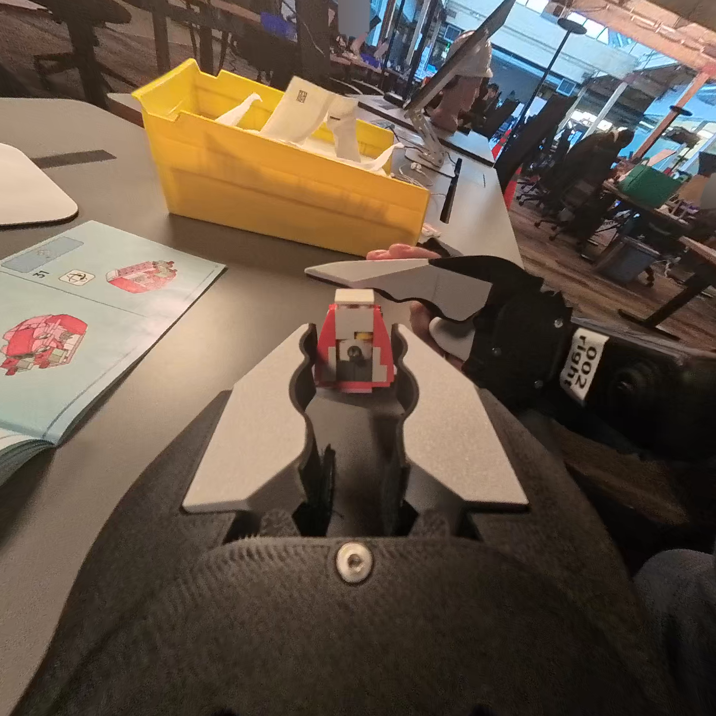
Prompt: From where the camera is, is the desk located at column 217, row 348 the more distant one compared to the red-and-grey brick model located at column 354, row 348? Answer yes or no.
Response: yes

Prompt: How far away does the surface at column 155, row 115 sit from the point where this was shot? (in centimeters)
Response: 28.1 cm or so.

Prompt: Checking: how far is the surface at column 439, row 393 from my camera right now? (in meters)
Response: I'd say 0.093 m.

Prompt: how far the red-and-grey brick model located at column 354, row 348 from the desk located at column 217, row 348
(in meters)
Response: I get 0.143 m.

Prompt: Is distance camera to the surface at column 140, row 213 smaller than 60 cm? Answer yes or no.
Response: yes

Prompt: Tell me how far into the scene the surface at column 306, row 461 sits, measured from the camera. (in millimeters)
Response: The surface at column 306, row 461 sits about 72 mm away.

